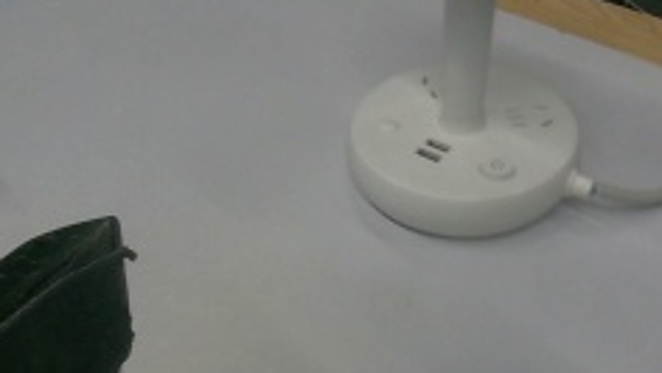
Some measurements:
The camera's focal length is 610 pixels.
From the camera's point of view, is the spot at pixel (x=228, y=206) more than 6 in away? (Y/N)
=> Y
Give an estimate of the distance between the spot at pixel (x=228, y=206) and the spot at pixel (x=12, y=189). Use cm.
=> 12.9 cm
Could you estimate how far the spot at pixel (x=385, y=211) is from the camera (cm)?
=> 29.9 cm
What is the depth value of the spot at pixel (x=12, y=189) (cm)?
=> 35.2 cm
